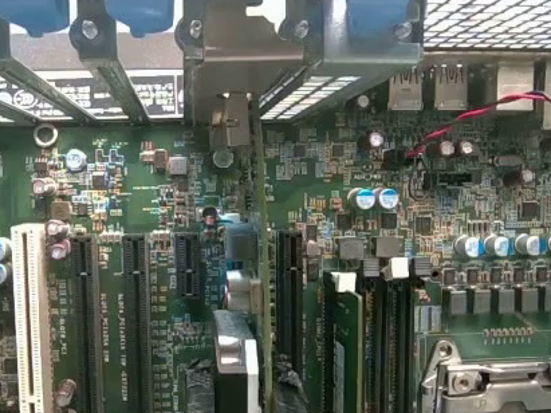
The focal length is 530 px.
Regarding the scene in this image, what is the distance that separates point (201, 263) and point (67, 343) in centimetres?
6.3

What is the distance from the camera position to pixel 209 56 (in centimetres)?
10.4

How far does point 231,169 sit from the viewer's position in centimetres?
21.3

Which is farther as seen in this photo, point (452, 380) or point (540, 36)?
point (452, 380)

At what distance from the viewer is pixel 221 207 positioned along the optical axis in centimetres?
21.3

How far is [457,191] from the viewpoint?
229mm

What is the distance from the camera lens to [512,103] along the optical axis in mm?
200

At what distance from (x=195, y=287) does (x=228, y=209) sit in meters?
0.034

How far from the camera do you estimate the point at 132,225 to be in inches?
8.13

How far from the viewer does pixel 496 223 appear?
232mm

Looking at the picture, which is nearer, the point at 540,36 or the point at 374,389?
the point at 540,36

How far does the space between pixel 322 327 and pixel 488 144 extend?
0.103m

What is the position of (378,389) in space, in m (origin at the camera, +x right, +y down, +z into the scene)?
(0.042, 0.076, 0.223)

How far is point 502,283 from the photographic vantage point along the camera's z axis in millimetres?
233

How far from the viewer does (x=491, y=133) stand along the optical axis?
0.229 m

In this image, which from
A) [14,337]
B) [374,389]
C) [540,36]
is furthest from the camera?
[374,389]

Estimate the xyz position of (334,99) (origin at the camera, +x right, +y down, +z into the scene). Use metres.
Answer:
(0.017, -0.031, 0.160)

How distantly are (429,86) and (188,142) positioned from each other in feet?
0.313

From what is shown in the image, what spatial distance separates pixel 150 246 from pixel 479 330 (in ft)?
0.470

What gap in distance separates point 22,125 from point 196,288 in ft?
0.305

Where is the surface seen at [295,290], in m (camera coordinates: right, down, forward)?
(0.007, 0.033, 0.212)

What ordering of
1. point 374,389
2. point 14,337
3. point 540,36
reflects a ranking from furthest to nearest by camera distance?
point 374,389 > point 14,337 > point 540,36

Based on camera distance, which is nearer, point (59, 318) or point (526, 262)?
point (59, 318)
